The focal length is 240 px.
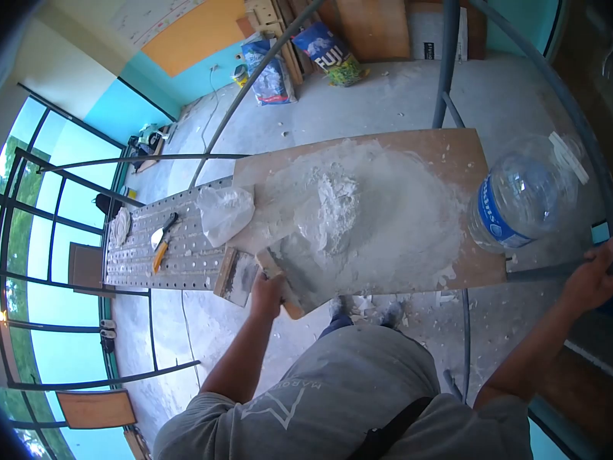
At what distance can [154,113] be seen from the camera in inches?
82.44

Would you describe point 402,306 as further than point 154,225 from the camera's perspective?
Yes

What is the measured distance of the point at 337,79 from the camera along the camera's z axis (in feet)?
5.331

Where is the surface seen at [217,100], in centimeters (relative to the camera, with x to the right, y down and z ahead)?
(-97.4, -140.0, 214.8)

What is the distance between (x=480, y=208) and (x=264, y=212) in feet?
1.789

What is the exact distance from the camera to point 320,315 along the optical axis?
1.376m

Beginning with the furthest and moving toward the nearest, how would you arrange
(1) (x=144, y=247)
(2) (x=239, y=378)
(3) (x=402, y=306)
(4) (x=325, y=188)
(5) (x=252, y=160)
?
(3) (x=402, y=306) → (1) (x=144, y=247) → (5) (x=252, y=160) → (4) (x=325, y=188) → (2) (x=239, y=378)

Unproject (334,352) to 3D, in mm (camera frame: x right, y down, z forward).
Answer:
(44, 196, 339)

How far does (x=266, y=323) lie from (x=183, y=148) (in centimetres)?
240.5

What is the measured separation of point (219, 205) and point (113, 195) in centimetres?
104.9

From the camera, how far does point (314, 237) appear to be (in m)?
0.589

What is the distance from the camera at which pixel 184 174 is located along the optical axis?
6.750 feet

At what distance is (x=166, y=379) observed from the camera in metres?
1.671

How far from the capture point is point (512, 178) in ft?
0.817

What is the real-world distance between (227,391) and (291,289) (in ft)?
0.912

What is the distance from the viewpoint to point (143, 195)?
222.9 centimetres

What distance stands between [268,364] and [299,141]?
5.448ft

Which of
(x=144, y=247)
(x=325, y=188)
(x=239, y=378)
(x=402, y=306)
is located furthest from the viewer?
(x=402, y=306)

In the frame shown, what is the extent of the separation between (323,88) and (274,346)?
81.29 inches

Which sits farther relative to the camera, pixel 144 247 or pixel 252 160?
pixel 144 247

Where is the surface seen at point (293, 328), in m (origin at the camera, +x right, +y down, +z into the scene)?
(-0.085, 0.634, 1.420)

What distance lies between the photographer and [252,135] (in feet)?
6.116
